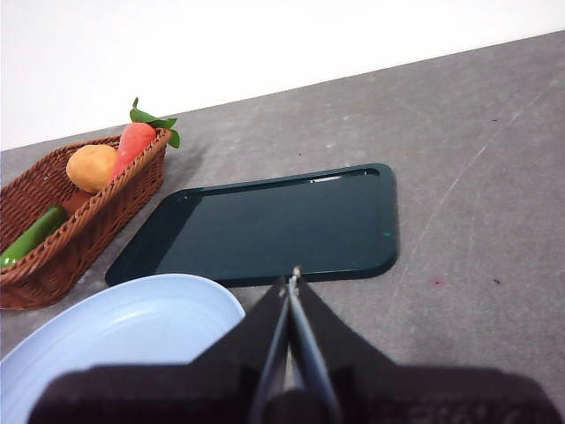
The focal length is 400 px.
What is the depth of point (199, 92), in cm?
76.2
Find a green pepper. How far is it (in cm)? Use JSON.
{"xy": [49, 221], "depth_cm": 43.0}
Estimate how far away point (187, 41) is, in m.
0.709
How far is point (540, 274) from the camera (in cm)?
25.9
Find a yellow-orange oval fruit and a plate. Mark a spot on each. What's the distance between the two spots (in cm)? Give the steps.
Yellow-orange oval fruit: at (91, 163), depth ≈ 48.5 cm
Plate: at (163, 318), depth ≈ 31.6 cm
Offset across the image ≈ 20.0 cm
Depth offset = 48.5 - 31.6 = 16.9 cm
Distance = √(offset across the image² + depth offset²) = √(20.0² + 16.9²) = 26.2 cm
